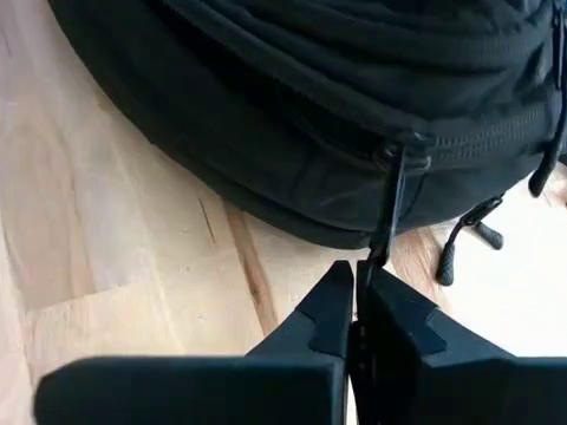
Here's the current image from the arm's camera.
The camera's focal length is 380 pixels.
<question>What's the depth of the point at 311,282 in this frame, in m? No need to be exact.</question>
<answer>0.21 metres</answer>
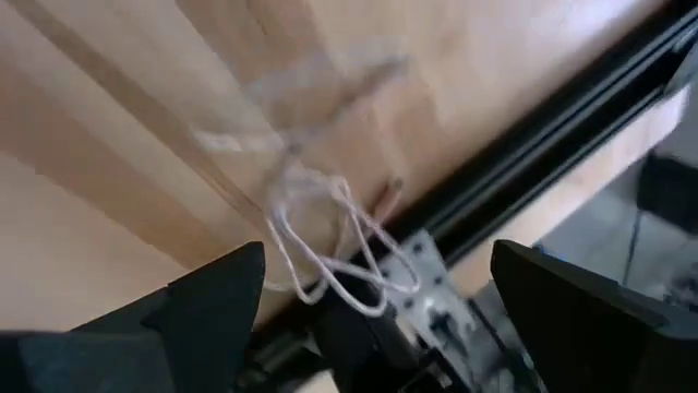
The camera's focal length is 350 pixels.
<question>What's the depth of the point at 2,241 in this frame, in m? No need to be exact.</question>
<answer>0.15 metres</answer>
